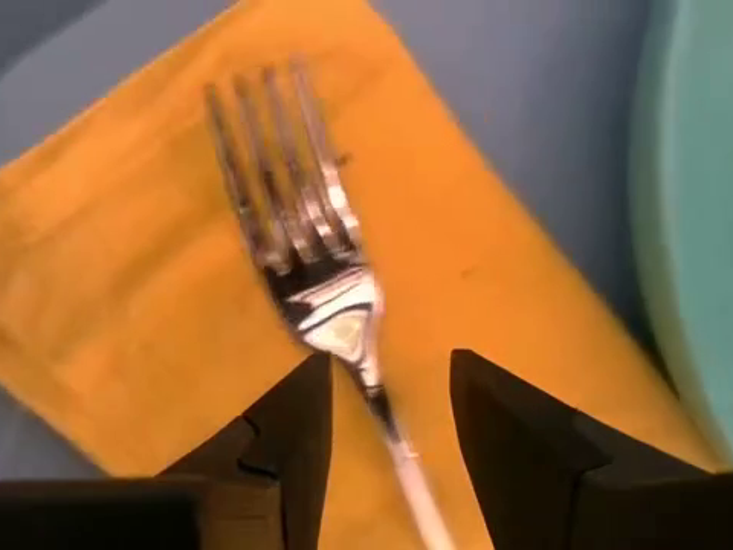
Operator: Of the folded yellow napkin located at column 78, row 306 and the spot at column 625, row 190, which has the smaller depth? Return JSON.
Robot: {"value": "folded yellow napkin located at column 78, row 306"}
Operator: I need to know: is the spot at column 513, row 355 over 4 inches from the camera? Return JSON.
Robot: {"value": true}
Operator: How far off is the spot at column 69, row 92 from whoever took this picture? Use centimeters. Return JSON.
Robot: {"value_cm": 10.9}
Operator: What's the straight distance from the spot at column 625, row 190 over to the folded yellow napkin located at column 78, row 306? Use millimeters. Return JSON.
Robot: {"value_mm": 146}
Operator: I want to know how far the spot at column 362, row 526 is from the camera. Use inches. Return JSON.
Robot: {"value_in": 4.9}
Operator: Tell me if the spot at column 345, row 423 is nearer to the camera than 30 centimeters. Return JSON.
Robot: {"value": true}
